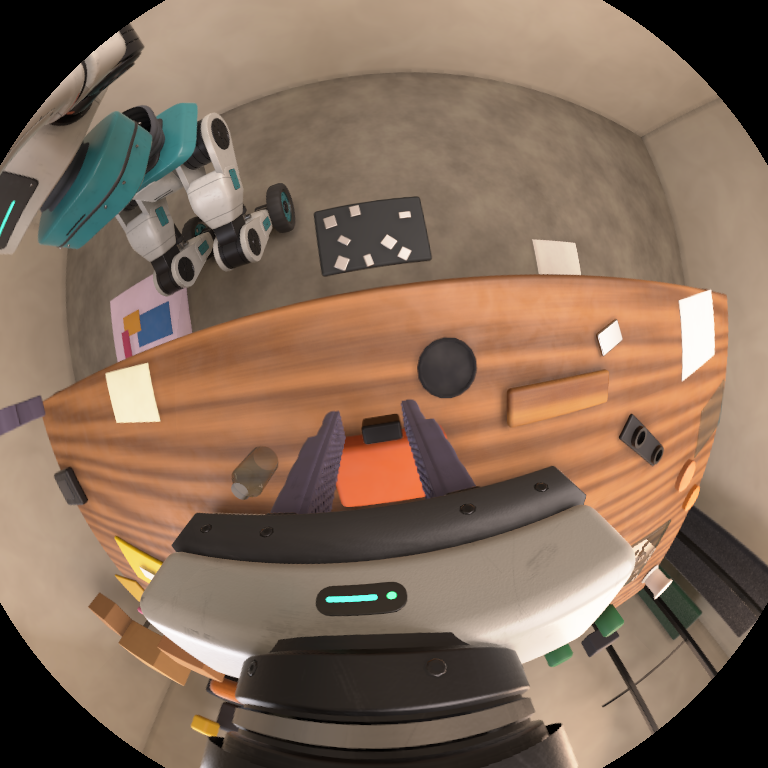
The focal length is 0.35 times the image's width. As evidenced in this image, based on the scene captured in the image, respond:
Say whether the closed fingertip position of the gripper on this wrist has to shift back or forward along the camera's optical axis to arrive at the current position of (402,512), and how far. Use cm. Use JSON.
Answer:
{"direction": "back", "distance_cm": 13.7}

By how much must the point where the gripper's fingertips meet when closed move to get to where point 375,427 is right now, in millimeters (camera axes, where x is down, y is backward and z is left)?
(9, -19, -2)

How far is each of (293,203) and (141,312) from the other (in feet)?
3.241

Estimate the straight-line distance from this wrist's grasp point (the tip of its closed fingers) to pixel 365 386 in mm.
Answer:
93

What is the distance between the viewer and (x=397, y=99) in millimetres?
772

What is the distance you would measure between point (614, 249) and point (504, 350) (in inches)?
58.63

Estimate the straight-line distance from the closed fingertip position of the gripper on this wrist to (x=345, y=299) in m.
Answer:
0.140

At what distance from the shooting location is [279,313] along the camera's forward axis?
27.5 centimetres

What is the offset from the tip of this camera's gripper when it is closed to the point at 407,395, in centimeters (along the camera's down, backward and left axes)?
(-1.5, -9.2, -3.5)

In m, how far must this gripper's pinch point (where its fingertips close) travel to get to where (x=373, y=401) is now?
0.093

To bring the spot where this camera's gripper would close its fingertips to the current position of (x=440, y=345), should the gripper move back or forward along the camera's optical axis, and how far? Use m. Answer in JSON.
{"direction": "forward", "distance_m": 0.081}

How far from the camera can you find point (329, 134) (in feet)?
2.700

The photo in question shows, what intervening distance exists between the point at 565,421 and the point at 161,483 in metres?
0.653

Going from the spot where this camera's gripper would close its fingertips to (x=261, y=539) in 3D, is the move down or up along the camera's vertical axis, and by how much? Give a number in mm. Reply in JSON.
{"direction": "down", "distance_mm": 17}

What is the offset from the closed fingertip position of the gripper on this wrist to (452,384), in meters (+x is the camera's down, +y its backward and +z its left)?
(-0.027, -0.091, -0.087)

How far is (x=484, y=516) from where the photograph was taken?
6.1 cm

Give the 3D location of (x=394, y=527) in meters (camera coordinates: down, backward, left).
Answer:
(0.038, -0.064, -0.003)

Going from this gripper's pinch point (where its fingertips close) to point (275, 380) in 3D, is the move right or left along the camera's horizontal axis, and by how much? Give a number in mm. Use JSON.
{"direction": "left", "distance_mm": 117}

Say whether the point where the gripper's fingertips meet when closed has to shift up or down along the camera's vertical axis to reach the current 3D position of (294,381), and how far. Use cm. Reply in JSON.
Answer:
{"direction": "up", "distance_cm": 3.1}

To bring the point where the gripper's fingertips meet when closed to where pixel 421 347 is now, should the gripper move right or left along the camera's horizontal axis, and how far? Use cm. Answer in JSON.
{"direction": "right", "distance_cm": 5.0}
